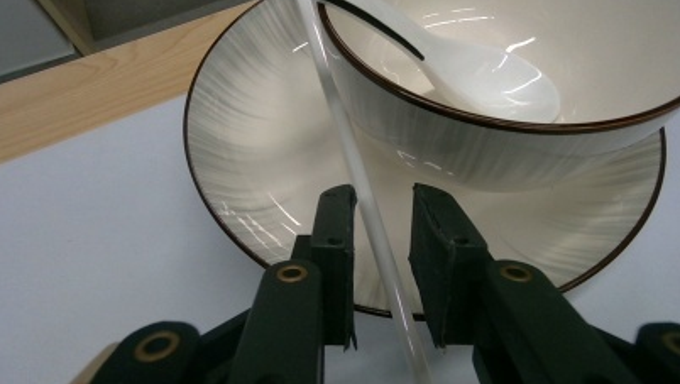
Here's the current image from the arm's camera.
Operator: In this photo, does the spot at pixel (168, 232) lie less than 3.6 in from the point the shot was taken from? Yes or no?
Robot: No
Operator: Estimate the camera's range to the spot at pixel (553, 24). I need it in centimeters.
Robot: Roughly 13.5 cm
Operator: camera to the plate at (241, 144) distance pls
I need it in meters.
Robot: Roughly 0.149 m
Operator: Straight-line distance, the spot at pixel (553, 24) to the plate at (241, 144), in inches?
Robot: Roughly 5.0 in
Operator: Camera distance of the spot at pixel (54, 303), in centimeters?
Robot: Roughly 14.1 cm
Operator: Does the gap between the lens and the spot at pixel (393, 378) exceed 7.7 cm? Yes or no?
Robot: Yes
